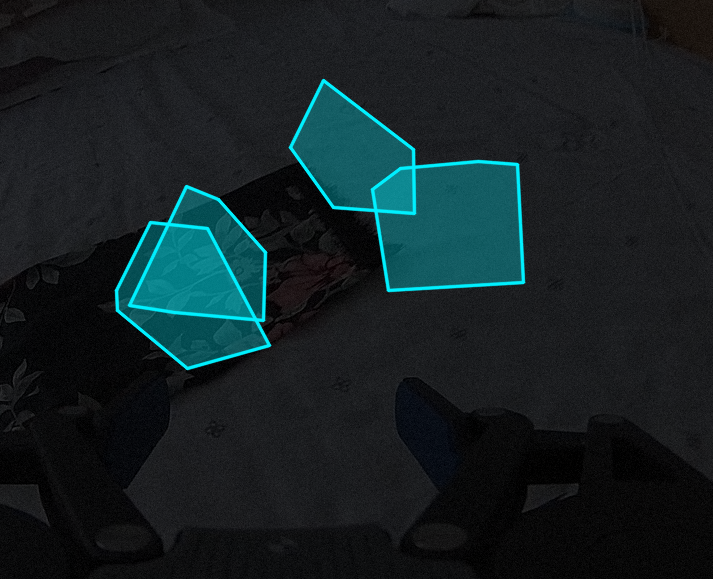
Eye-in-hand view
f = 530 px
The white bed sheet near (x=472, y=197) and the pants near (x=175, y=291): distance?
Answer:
25.8 centimetres
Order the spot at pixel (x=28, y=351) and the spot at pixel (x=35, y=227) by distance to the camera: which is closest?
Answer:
the spot at pixel (x=28, y=351)
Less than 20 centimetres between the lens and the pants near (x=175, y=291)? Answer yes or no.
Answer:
no
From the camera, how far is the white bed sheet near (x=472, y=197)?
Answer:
45.2 centimetres
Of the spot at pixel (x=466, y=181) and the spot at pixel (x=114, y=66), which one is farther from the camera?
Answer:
the spot at pixel (x=114, y=66)
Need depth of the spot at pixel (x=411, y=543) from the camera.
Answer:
5.9 centimetres
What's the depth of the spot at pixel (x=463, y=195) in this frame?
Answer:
45.7 centimetres
